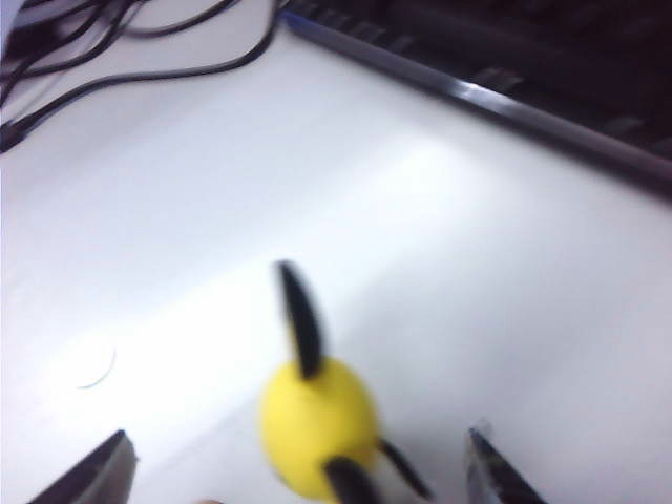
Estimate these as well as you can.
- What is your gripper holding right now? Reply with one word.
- Nothing
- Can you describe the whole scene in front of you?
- I see a white tabletop with a blurry, rounded yellow object that has black parts sticking out of it, near the bottom of the view. Black cables lie at the upper left, and a long dark object runs along the upper right. Dark tips, probably my gripper's fingers, show at the bottom edge.
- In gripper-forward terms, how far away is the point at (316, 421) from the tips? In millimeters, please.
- 12 mm.
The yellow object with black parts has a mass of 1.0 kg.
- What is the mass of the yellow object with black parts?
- Its mass is 1.0 kg.
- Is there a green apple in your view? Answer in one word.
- No
